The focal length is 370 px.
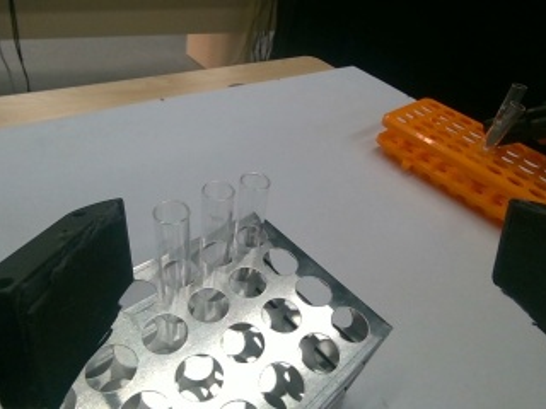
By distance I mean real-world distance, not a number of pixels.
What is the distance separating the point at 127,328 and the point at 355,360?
0.099m

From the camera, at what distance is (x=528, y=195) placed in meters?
0.361

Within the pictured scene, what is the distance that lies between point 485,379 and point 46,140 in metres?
0.413

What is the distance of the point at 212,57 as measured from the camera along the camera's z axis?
2082mm

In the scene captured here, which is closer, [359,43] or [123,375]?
[123,375]

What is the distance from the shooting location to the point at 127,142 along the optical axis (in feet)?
1.221

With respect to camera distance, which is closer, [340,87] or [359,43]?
[340,87]

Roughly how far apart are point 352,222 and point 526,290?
266 millimetres

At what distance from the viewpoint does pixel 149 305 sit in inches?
6.34

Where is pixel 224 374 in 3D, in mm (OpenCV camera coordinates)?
(-19, 67, 145)

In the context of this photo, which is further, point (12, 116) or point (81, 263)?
point (12, 116)

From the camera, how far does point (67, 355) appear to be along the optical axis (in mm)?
66

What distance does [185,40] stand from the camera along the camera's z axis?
94.22 inches

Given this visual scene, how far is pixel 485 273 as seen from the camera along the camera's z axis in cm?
33.1

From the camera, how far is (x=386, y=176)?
0.421m

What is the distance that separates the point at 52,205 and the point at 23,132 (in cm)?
11.5

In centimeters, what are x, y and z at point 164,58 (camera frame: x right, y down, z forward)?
(-63.5, -85.6, 215.3)

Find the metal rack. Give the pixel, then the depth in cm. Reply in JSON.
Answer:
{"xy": [253, 339], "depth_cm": 16.0}
